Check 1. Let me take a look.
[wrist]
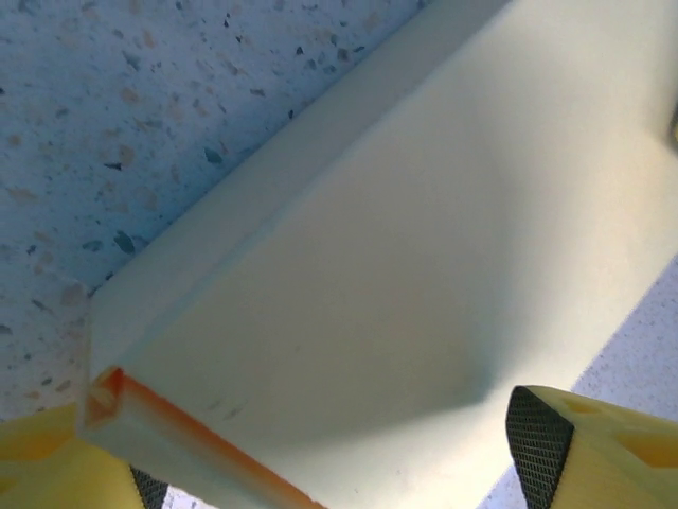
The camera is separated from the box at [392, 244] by 77 mm.
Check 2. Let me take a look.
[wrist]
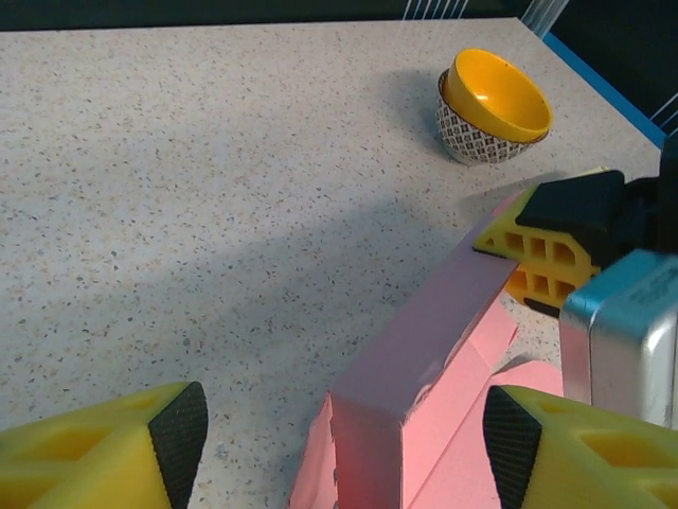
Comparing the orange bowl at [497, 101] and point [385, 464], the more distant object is the orange bowl at [497, 101].
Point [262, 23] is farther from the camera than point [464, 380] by 199 mm.
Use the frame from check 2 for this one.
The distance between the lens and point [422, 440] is 264 mm.
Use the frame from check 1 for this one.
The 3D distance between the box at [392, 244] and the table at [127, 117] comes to 58 mm.
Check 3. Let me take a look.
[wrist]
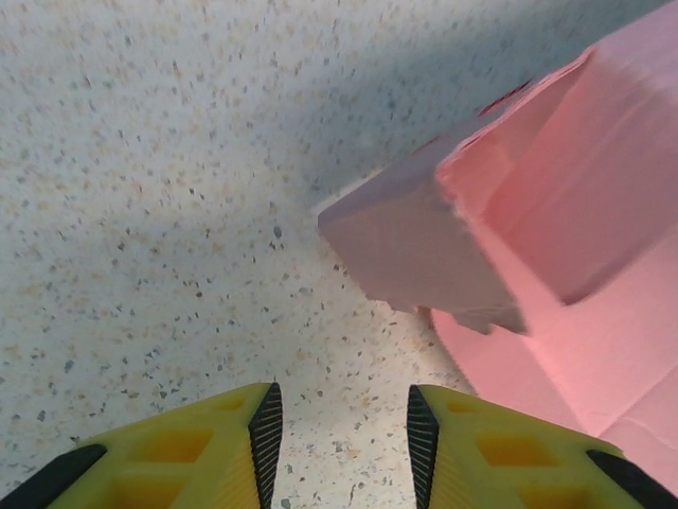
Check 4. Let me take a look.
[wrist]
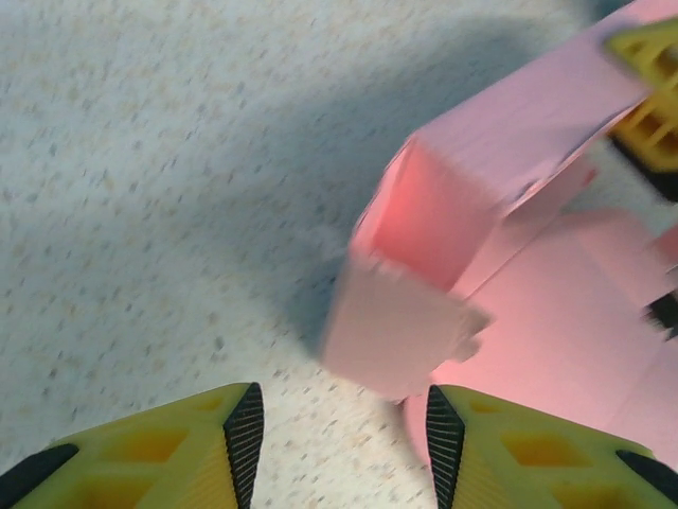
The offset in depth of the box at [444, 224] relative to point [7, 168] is -54 mm.
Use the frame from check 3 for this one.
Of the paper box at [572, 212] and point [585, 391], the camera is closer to the paper box at [572, 212].
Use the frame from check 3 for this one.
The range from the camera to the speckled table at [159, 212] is 175 mm.
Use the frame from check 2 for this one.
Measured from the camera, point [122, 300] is 270 mm away.
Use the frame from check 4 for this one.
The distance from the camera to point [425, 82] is 273 mm.
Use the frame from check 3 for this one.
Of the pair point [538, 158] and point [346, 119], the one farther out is point [346, 119].
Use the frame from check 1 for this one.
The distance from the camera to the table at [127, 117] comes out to 82 mm.
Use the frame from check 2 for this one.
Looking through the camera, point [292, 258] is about 320 mm away.
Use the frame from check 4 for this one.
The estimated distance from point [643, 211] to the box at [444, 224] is 246 mm.
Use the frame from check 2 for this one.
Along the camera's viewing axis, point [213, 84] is 407 mm out.
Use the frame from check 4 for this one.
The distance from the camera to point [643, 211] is 290 mm.
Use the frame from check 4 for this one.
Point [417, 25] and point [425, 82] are 50 mm apart.
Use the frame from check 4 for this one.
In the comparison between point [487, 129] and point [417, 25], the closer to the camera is point [487, 129].
